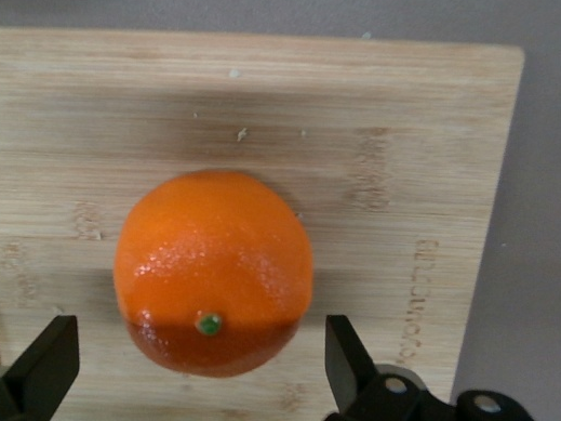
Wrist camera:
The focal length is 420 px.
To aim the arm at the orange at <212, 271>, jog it 0.00m right and 0.03m up.
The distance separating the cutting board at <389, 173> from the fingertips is 0.10m.
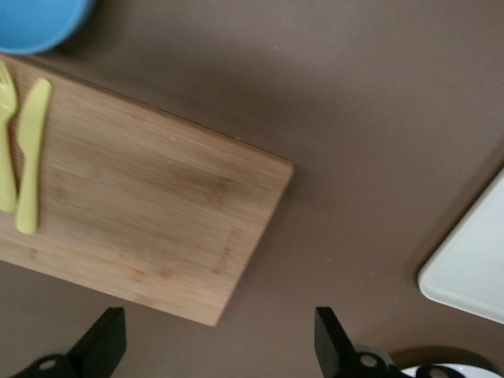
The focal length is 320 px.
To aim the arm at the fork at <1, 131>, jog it 0.21m left and 0.11m up.
